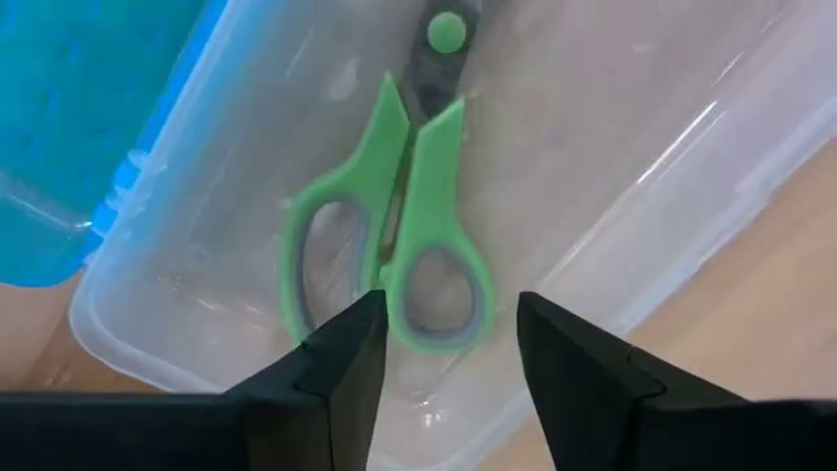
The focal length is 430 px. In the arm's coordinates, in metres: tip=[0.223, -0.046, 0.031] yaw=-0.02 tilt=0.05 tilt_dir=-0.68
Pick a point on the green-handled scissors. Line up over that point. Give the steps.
Green-handled scissors: at (361, 183)
Spot straight below the gripper: (447, 253)
Error right in the image ≈ -0.028 m
Error up in the image ≈ 0.025 m
Image right, in the arm's axes = (cos(yaw), sin(yaw)) = (cos(-0.02), sin(-0.02)) = (1.000, -0.020)
Image up, in the arm's axes = (-sin(yaw), cos(yaw)) = (0.020, 1.000)
Move = error right · image right + error up · image up = -0.028 · (1.000, -0.020) + 0.025 · (0.020, 1.000) = (-0.028, 0.026) m
New position = tip + move = (0.223, -0.046) + (-0.028, 0.026) = (0.195, -0.020) m
Distance to move = √((-0.028)² + 0.026²) = 0.038 m
Lined up to begin with (within 0.02 m)? 0.038 ≥ 0.02, so no
